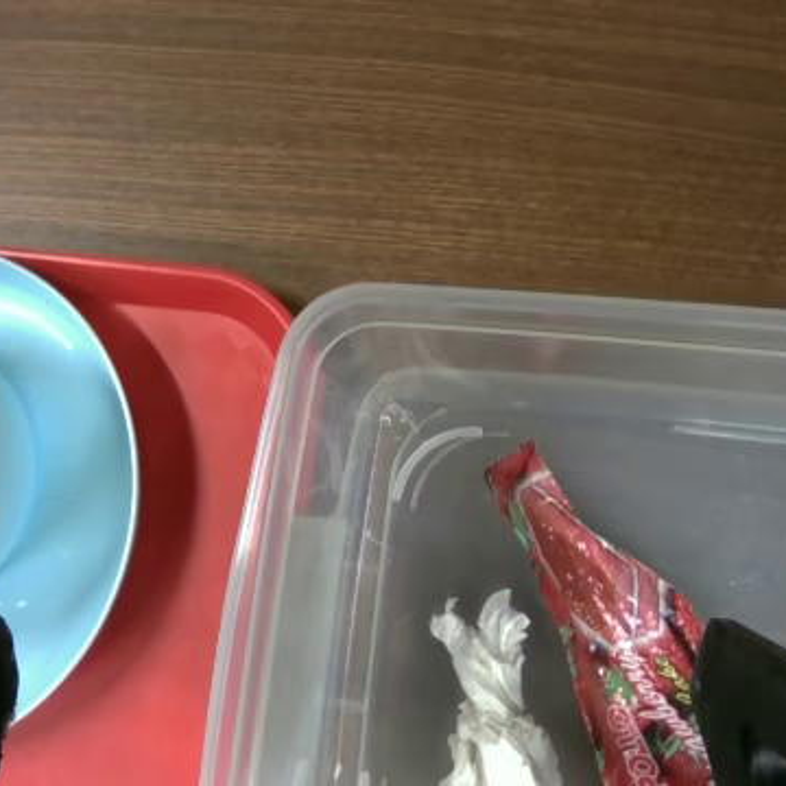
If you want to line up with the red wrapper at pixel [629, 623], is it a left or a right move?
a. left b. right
b
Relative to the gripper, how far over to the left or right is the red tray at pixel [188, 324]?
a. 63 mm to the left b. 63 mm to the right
a
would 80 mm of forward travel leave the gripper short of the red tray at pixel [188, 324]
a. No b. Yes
b
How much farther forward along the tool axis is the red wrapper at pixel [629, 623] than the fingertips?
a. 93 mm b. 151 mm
a
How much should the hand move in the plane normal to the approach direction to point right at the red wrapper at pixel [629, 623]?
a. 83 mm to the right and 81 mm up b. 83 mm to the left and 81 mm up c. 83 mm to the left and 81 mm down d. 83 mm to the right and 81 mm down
d
